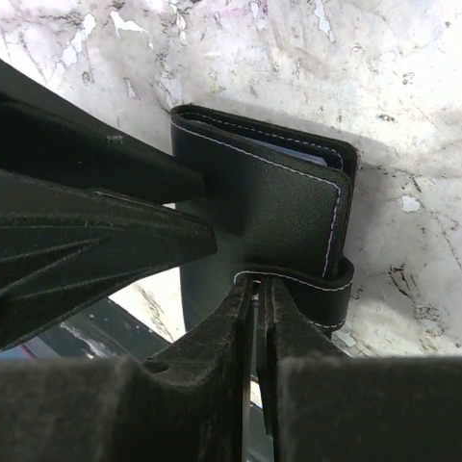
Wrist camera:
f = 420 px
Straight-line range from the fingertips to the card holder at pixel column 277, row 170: 4 centimetres.
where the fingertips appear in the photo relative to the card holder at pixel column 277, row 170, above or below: Below.
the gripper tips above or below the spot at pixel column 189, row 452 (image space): Above.
